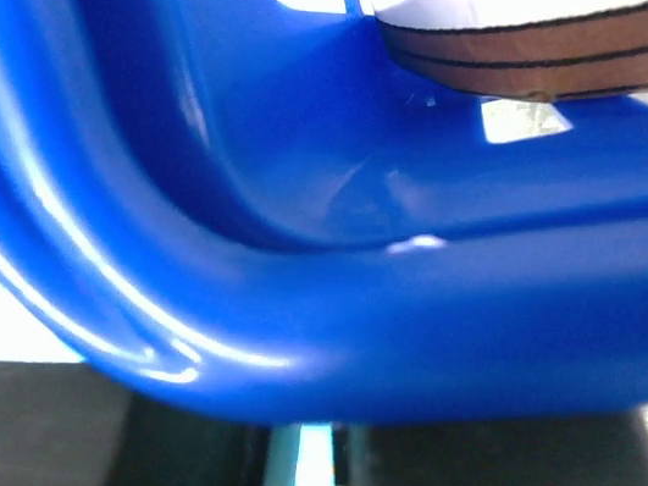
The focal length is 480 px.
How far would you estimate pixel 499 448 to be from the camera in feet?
0.10

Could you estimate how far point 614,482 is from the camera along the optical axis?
29 mm

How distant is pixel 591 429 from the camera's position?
3.1cm

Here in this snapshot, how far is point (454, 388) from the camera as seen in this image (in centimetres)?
3.3

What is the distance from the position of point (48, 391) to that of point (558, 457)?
0.111 ft

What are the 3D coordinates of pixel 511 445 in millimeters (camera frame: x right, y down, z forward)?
(12, 13, 31)

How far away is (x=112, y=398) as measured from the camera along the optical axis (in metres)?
0.04

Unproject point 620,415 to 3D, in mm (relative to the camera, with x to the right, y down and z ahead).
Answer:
(20, 12, 32)

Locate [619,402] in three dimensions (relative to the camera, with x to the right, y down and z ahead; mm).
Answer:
(20, 11, 32)

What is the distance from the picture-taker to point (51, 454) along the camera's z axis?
0.03 meters

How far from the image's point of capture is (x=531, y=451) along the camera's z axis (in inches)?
1.19

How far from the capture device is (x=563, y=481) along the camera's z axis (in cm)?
2.9

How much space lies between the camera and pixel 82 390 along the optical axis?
1.39 inches
